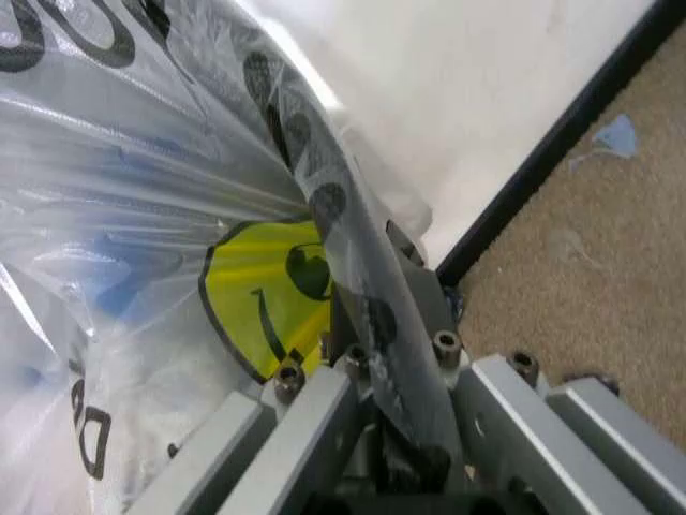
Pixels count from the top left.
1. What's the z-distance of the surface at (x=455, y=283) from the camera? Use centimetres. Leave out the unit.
56
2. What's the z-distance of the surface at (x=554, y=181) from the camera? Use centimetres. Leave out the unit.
50
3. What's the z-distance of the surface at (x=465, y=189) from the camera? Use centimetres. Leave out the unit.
49
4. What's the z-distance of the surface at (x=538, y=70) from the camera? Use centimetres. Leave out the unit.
43
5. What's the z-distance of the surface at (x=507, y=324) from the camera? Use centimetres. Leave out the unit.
50
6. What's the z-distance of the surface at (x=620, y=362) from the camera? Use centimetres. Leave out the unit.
39
